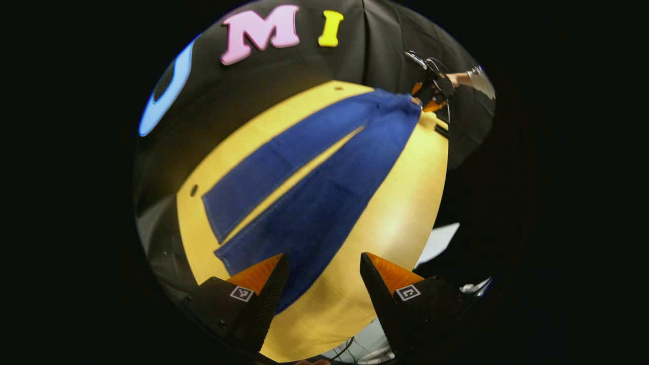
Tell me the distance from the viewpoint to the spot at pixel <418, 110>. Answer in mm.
448
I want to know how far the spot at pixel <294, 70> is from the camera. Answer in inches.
20.2
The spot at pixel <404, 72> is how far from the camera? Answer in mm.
645
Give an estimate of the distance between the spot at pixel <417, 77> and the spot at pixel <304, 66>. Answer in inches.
28.7
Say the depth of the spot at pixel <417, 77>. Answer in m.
0.680
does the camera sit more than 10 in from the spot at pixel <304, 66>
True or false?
true
